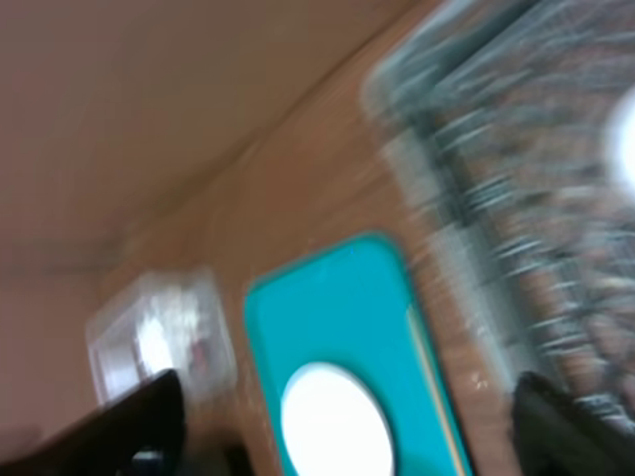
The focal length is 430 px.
Measured from the camera, the farther of the surface at [36, 298] and the surface at [626, 156] is the surface at [36, 298].
Seen from the camera, the surface at [123, 259] lies at a depth of 100.6 cm.
Behind the surface at [7, 99], at a greater camera distance, sits the surface at [302, 175], by 14.5 cm.
Of the surface at [138, 410] and the surface at [606, 411], the camera is farther from the surface at [606, 411].
The vector from the surface at [626, 156] to the surface at [302, 175] has a length of 40.6 cm.
The surface at [7, 99] and the surface at [138, 410] sit about 51.1 cm from each other.
